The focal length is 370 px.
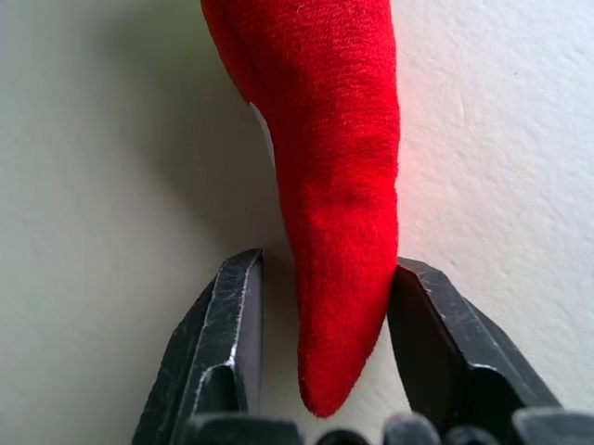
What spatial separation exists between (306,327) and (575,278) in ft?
0.26

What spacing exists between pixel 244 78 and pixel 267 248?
4.8 centimetres

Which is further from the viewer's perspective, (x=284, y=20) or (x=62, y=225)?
(x=62, y=225)

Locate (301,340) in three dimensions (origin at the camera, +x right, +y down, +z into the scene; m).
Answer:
(0.002, 0.026, 0.081)

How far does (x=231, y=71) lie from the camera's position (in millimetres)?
98

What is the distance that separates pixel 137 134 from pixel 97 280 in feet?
0.15

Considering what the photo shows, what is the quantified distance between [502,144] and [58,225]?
139 mm

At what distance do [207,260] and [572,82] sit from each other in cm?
12.2

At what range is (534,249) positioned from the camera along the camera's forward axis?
4.04 inches

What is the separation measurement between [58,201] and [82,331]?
4.2 centimetres

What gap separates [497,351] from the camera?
0.203 feet

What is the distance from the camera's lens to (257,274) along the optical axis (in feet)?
0.28

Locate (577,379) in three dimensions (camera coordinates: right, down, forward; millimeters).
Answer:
(76, 42, 96)

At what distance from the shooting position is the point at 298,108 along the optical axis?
80 millimetres

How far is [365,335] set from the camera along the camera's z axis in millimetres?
81

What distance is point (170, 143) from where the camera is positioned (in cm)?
11.5

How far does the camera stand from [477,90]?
0.362 ft

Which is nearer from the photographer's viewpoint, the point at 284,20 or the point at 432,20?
the point at 284,20

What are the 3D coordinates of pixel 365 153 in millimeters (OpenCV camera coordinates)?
(16, -15, 81)

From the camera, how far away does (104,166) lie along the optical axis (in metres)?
0.12
